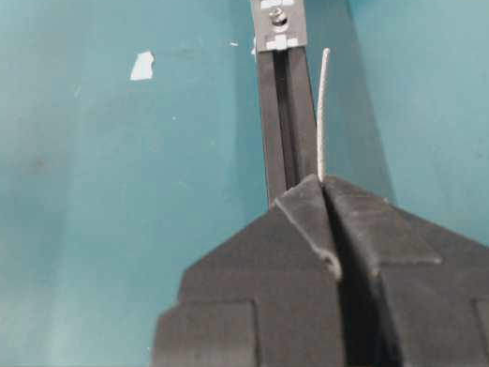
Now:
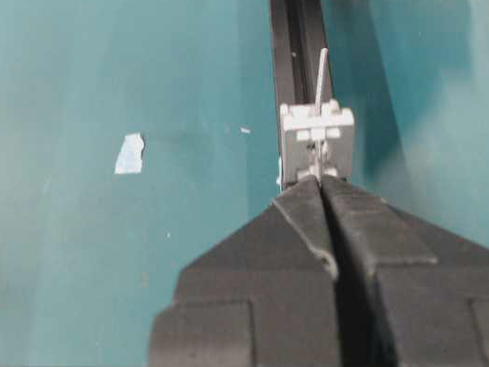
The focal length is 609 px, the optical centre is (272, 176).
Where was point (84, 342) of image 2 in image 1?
[110, 194]
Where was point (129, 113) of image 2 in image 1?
[141, 38]
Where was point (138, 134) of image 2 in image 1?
[148, 52]
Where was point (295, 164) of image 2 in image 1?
[264, 33]
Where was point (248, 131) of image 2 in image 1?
[236, 44]
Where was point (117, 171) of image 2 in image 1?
[132, 78]
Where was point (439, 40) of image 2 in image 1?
out of view
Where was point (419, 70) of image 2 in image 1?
out of view
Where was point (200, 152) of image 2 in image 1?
[197, 61]
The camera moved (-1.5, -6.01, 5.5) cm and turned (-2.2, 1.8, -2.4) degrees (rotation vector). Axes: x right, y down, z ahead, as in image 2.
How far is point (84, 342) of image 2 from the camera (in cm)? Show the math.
In image 1: (110, 194)
Lens distortion: small
Corrected for the turn = (110, 194) rotated by (2.2, -1.8, 2.4) degrees = (89, 163)
Shift in y = 163 − 342 = -179 px
Pixels from centre = 163 − 176 = -13 px
Depth = (focal length × move down − pixels from centre × move ahead) ÷ shift = (609 × (-6.01) − (-13) × 5.5) ÷ (-179) = (-3660.09 − (-71.5)) ÷ (-179) = -3588.59 ÷ (-179) = 20.0 cm
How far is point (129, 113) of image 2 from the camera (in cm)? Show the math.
In image 1: (141, 38)
Lens distortion: small
Corrected for the turn = (141, 38) rotated by (2.2, -1.8, 2.4) degrees = (126, 6)
Shift in y = 6 − 113 = -107 px
Pixels from centre = 6 − 176 = -170 px
Depth = (focal length × move down − pixels from centre × move ahead) ÷ shift = (609 × (-6.01) − (-170) × 5.5) ÷ (-107) = (-3660.09 − (-935)) ÷ (-107) = -2725.09 ÷ (-107) = 25.5 cm
